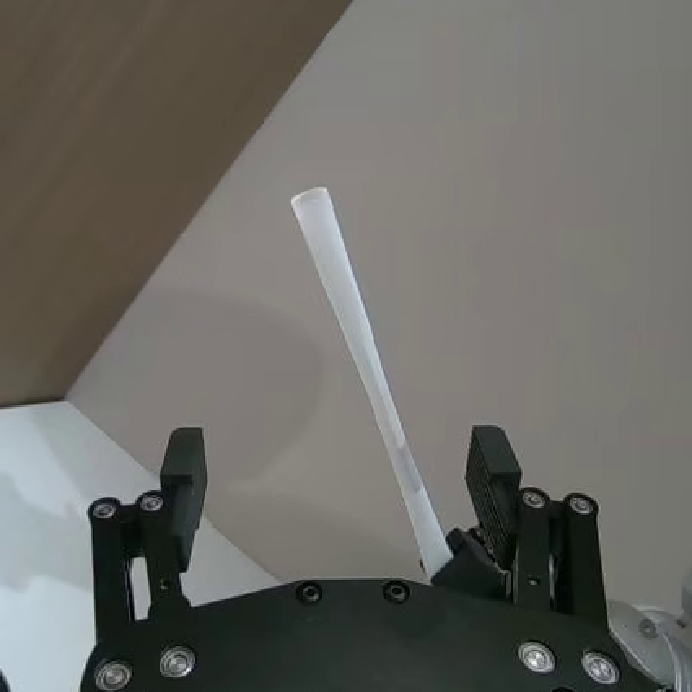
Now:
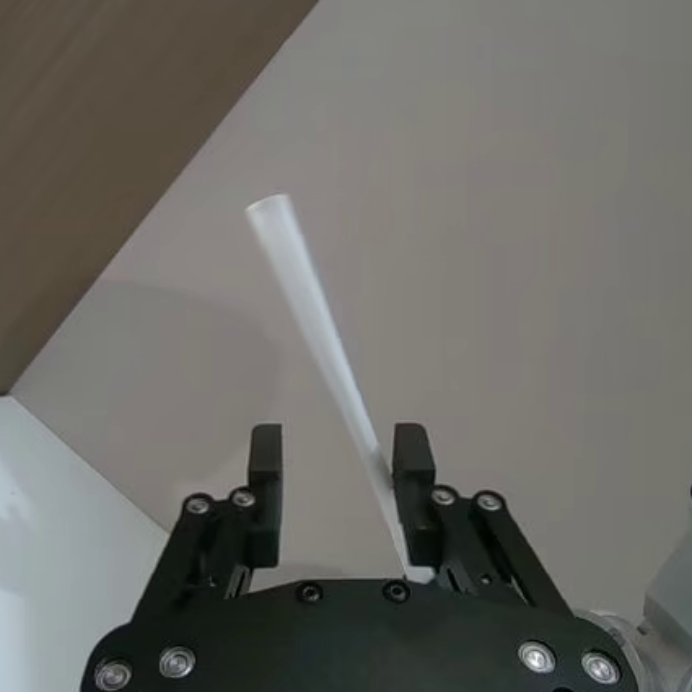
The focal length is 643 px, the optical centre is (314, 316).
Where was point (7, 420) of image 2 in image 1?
[63, 424]
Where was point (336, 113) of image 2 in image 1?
[371, 115]
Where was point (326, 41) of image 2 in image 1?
[359, 45]
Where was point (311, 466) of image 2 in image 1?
[356, 465]
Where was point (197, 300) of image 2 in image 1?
[241, 304]
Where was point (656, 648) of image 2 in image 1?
out of view
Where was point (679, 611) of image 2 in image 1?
out of view
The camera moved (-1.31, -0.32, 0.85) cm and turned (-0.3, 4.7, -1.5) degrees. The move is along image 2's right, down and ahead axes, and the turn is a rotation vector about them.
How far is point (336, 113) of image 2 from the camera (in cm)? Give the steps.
Same point in image 1: (371, 115)
Lens distortion: small
Corrected for the turn = (371, 115) rotated by (0.3, -4.7, 1.5) degrees = (323, 113)
Disparity in x = 323 - 336 = -13 px
Pixels from centre = 323 - 314 = 9 px
Depth = (focal length · move right - pixels from centre · move ahead) / disparity = (643 · (-1.31) - 9 · 0.85) / (-13) = (-842.33 - 7.65) / (-13) = -849.98 / (-13) = 65.4 cm
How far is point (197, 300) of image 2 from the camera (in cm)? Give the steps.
Same point in image 1: (241, 304)
Lens distortion: small
Corrected for the turn = (241, 304) rotated by (0.3, -4.7, 1.5) degrees = (187, 298)
Disparity in x = 187 - 197 = -10 px
Pixels from centre = 187 - 314 = -127 px
Depth = (focal length · move right - pixels from centre · move ahead) / disparity = (643 · (-1.31) - (-127) · 0.85) / (-10) = (-842.33 - (-107.95)) / (-10) = -734.38 / (-10) = 73.4 cm
